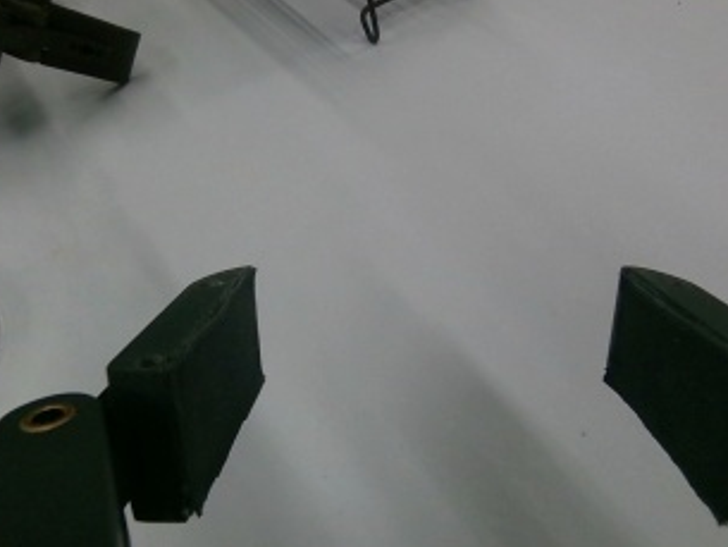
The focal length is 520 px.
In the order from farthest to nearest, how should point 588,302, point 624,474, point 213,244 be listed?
point 213,244, point 588,302, point 624,474

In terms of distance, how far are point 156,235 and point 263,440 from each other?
9.0 cm

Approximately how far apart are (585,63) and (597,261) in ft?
0.336

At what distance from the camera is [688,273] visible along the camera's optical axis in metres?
0.156

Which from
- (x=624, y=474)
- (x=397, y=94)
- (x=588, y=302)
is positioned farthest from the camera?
(x=397, y=94)

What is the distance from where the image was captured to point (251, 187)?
0.200 meters

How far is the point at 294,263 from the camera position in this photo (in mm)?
178

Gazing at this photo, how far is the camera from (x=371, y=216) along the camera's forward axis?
185mm

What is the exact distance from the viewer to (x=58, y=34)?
20.8cm

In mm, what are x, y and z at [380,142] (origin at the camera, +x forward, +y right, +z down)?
(205, 7, -52)

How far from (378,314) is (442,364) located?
26 millimetres

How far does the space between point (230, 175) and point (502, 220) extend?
106 mm

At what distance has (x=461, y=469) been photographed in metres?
0.135

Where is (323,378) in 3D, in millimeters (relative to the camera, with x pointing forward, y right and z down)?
(154, -12, 31)

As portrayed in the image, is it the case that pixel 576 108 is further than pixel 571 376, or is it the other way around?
pixel 576 108

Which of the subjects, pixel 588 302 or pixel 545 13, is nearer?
pixel 588 302

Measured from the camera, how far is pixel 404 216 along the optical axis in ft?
0.601

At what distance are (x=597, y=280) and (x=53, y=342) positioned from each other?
177 mm

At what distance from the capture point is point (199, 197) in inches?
7.92

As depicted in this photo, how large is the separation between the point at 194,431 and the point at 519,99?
186mm

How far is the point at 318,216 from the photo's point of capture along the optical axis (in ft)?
0.617

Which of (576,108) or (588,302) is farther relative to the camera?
(576,108)

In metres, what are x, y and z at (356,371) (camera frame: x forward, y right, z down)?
(0.154, -0.002, 0.029)
